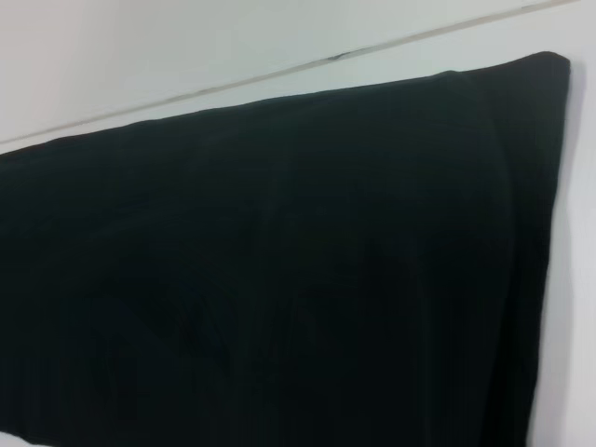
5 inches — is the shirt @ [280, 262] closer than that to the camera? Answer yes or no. no
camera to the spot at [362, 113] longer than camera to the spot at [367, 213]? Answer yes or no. yes
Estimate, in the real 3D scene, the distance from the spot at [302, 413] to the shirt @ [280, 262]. roughly 3.1 inches
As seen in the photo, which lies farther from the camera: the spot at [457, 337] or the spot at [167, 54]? the spot at [167, 54]
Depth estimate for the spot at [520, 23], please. roughly 12.4 inches
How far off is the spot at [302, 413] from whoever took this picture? roughly 10.0 inches
